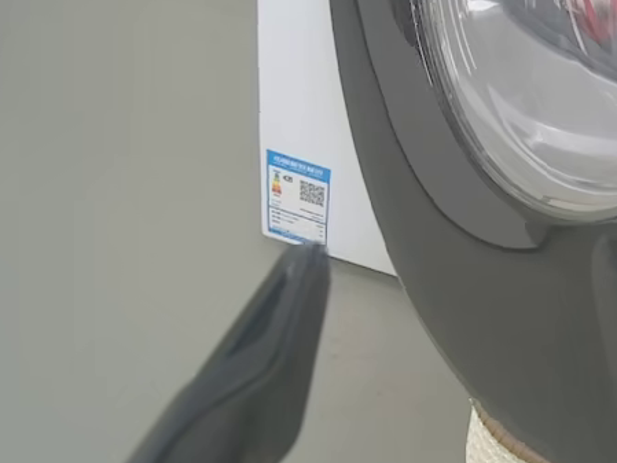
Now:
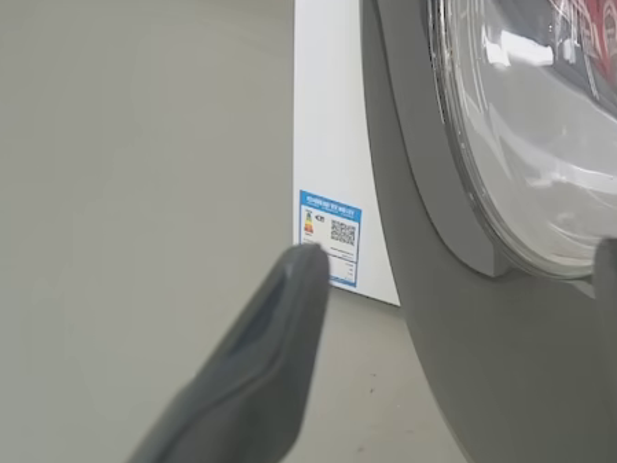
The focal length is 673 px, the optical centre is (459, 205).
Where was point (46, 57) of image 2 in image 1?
[7, 13]
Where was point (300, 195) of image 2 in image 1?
[267, 155]
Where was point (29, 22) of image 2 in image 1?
out of view
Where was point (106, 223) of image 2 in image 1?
[70, 185]
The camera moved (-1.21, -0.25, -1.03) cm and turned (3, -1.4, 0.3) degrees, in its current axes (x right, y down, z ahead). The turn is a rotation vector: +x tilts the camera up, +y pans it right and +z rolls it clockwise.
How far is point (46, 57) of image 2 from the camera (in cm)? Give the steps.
In image 1: (7, 13)
Lens distortion: too large to triangulate
Estimated depth ≈ 107.3 cm
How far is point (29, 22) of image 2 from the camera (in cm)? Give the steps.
In image 1: out of view, so can't triangulate
Estimated depth ≈ 115.2 cm
